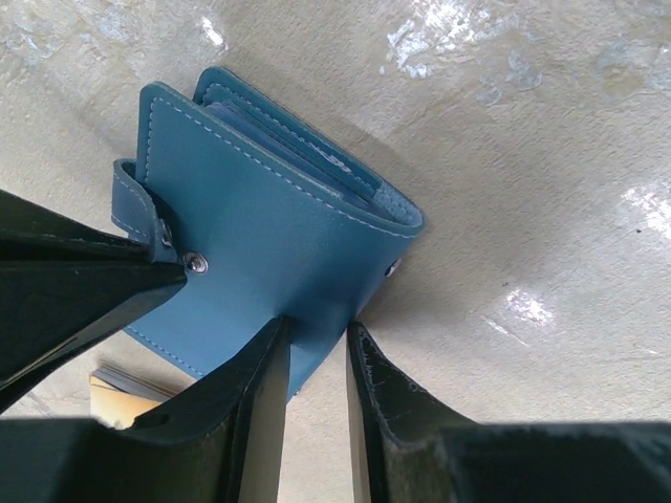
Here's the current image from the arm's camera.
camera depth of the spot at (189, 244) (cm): 14
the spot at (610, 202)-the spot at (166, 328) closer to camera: spot at (610, 202)
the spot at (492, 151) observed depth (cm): 11
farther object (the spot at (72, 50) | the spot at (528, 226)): spot at (72, 50)
